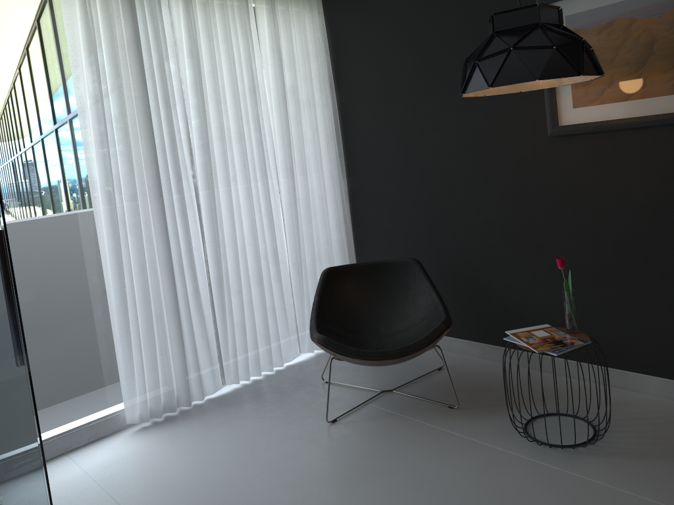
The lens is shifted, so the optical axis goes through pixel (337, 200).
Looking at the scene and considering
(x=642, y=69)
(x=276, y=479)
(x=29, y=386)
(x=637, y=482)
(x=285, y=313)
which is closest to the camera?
(x=29, y=386)

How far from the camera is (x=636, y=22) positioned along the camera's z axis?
270cm

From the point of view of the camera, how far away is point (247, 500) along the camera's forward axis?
2409 millimetres

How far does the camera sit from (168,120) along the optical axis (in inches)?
132

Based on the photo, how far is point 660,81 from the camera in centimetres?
266

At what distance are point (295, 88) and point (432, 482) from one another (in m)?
2.58

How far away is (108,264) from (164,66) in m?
1.15

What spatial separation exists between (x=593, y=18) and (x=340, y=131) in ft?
6.30

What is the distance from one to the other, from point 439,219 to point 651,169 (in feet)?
4.30

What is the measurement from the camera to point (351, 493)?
237 cm

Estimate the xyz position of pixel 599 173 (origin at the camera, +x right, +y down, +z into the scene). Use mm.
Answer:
(1324, -138, 2935)

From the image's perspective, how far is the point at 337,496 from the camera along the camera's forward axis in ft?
7.76

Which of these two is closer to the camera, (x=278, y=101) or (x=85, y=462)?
(x=85, y=462)

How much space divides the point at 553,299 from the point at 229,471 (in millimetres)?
1910

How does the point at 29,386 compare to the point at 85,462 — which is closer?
the point at 29,386

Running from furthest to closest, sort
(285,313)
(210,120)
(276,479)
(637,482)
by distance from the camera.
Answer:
(285,313), (210,120), (276,479), (637,482)

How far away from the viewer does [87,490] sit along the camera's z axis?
264 centimetres

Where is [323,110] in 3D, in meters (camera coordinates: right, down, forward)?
(-0.10, -0.65, 4.17)

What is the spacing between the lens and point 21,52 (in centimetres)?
297

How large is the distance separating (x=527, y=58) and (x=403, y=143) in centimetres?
162

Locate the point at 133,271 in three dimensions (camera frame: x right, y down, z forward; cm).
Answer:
(-114, 40, 325)

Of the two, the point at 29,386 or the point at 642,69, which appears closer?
the point at 29,386

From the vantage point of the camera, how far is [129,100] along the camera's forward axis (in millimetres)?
3217
